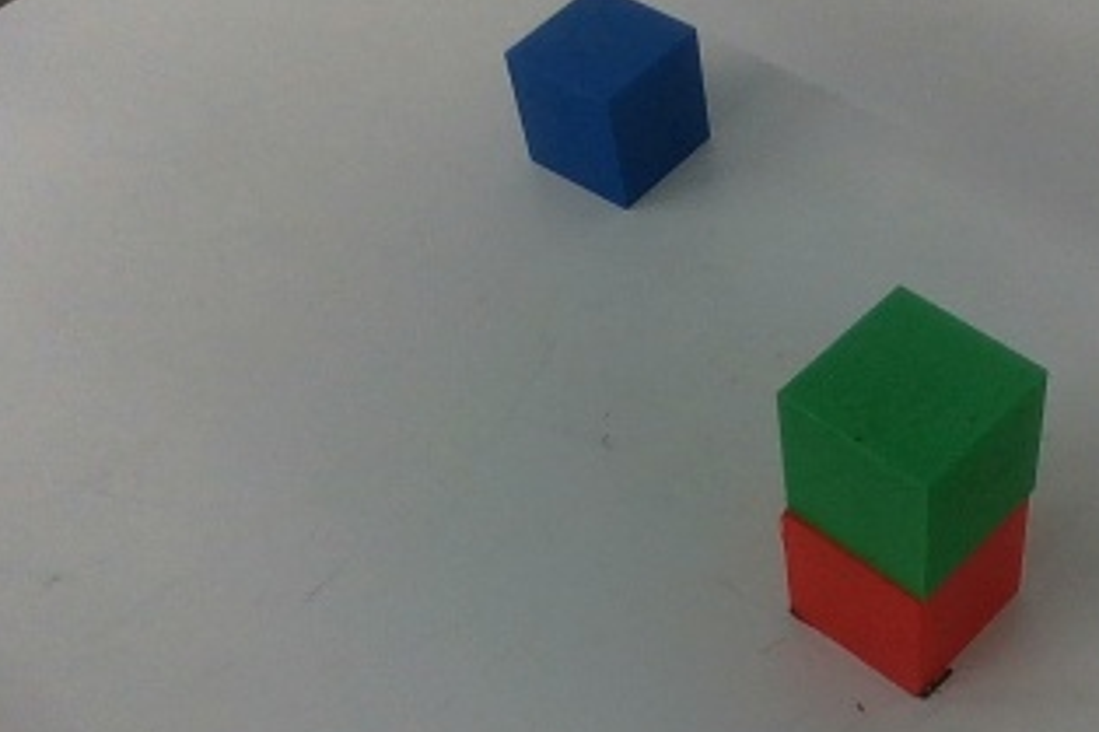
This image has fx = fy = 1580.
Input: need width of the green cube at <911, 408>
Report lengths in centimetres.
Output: Approx. 7.0 centimetres
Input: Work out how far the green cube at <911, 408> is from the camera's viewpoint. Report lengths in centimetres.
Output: Approx. 39.7 centimetres
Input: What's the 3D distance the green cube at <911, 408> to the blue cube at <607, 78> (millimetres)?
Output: Approx. 220 millimetres
